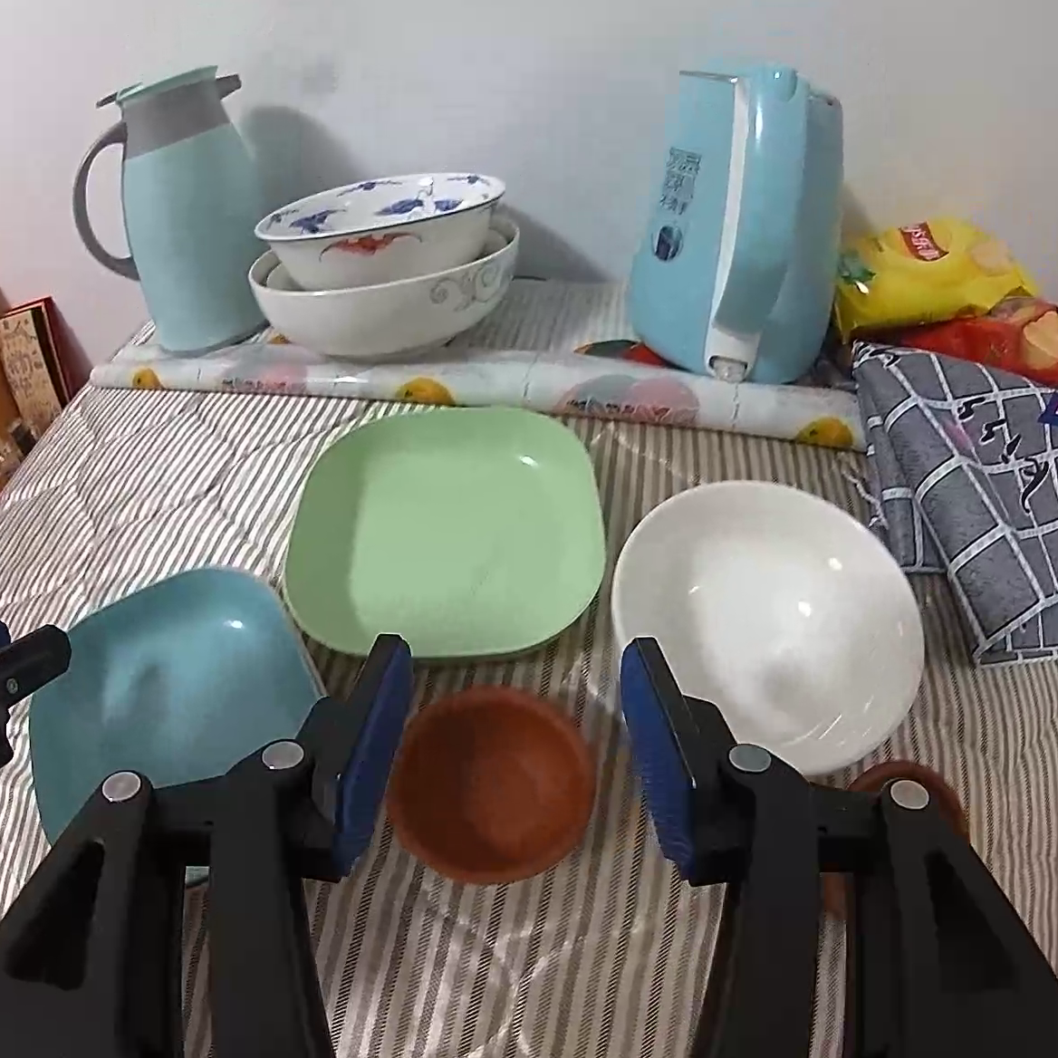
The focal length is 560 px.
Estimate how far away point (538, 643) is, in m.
0.21
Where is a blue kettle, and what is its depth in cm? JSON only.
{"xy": [729, 293], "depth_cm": 25.9}
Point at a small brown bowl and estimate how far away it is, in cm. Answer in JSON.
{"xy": [834, 890], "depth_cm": 14.0}
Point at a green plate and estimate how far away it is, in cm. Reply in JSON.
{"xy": [452, 531], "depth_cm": 28.1}
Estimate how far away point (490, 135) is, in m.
0.38
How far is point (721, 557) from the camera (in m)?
0.23
